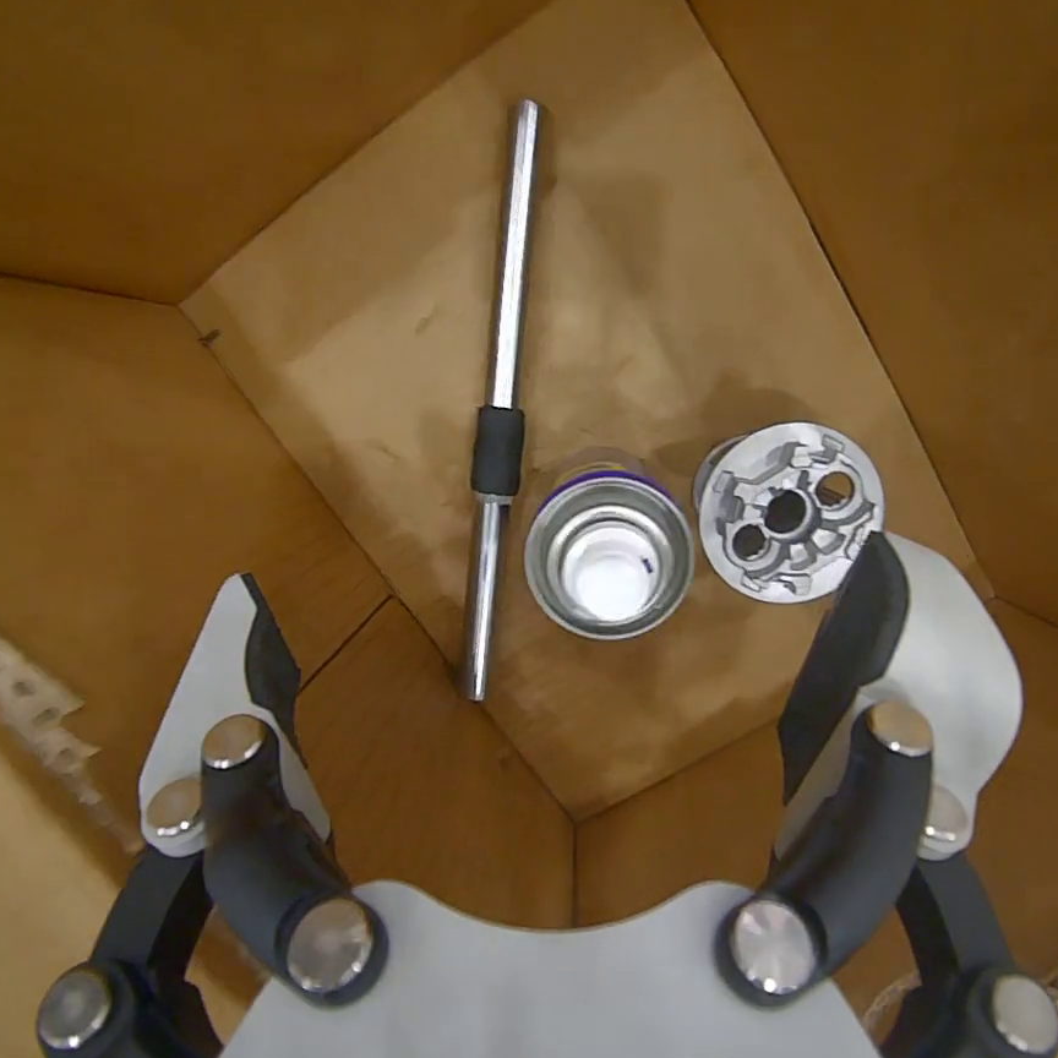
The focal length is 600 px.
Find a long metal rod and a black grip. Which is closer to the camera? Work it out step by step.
Long metal rod: at (528, 118), depth ≈ 19.8 cm
Black grip: at (501, 427), depth ≈ 22.1 cm
Comparison: 19.8 < 22.1
Answer: long metal rod
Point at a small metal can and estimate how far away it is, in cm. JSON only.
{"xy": [610, 544], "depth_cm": 16.1}
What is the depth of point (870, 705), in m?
0.07
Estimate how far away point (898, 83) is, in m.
0.14
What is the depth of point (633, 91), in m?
0.21
